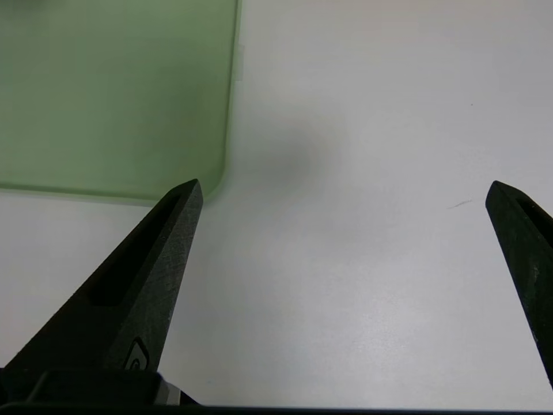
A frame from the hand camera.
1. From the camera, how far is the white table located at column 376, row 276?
about 0.304m
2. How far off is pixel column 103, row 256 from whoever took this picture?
about 0.319m
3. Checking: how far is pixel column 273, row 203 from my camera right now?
about 0.312m
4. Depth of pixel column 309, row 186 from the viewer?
about 0.311m
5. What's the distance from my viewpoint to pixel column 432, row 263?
about 0.302m
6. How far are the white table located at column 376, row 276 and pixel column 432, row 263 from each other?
about 0.048m
